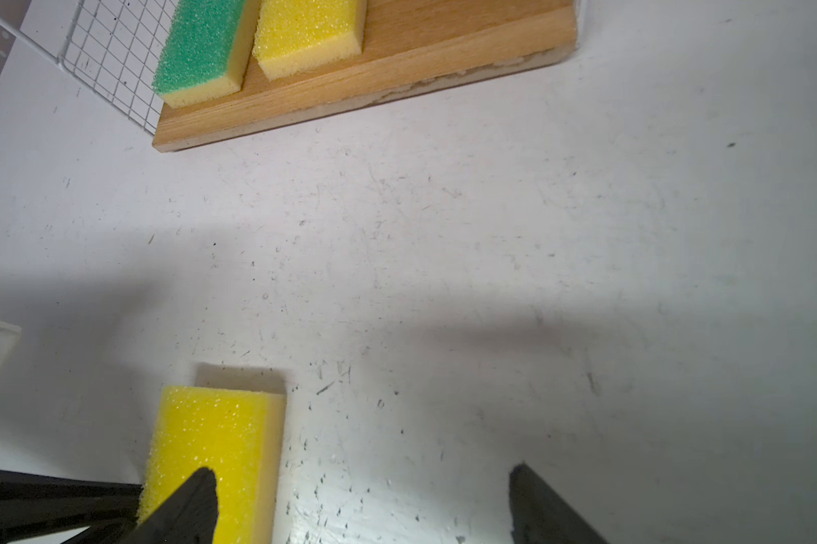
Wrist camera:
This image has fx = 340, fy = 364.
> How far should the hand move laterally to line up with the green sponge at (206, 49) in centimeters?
10.6 cm to the left
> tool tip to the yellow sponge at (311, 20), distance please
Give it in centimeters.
23.2 cm
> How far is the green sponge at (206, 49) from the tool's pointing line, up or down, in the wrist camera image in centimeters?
11.9 cm up
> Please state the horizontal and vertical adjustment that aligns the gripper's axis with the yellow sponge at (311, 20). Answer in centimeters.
2.8 cm to the left, 13.0 cm up
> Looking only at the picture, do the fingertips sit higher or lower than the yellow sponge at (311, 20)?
lower
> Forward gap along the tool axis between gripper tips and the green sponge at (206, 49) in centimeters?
22.4 cm
